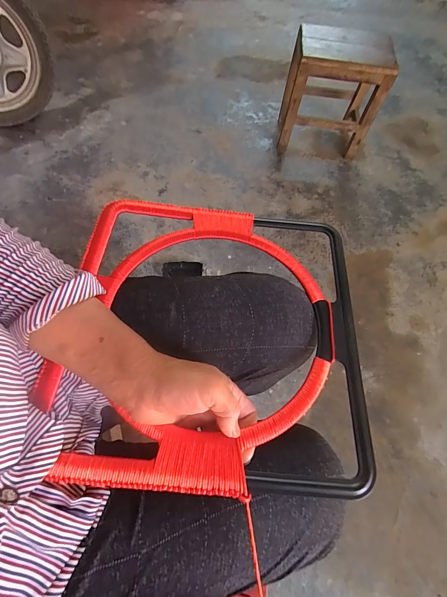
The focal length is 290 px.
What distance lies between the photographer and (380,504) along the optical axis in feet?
1.997

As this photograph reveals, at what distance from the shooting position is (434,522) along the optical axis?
1.958 feet

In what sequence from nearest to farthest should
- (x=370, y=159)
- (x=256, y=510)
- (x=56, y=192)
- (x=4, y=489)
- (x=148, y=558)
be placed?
(x=4, y=489), (x=148, y=558), (x=256, y=510), (x=56, y=192), (x=370, y=159)

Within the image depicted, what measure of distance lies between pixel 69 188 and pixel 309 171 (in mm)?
792

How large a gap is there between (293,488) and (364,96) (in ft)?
3.830

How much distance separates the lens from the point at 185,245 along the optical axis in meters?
0.858

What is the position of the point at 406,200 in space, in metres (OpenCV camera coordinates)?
(0.615, -0.329, 0.977)

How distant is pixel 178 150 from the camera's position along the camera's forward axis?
3.331 feet

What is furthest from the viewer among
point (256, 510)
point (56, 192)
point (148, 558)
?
point (56, 192)

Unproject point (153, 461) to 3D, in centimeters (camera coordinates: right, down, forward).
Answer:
(-6.3, 14.8, 26.4)

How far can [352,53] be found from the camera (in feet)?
2.729

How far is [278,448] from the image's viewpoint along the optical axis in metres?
0.335

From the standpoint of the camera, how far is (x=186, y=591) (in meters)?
0.253

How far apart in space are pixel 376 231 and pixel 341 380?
0.494 meters

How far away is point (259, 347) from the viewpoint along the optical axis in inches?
12.56

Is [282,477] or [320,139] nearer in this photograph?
[282,477]

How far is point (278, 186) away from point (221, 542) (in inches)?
36.64

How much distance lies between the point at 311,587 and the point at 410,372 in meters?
0.503

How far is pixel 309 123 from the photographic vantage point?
941 mm

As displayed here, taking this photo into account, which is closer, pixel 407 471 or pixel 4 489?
pixel 4 489

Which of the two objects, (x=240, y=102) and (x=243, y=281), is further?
(x=240, y=102)

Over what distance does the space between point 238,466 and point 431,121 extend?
4.798 ft

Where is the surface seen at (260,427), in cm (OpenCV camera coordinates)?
(3.6, 12.5, 28.4)
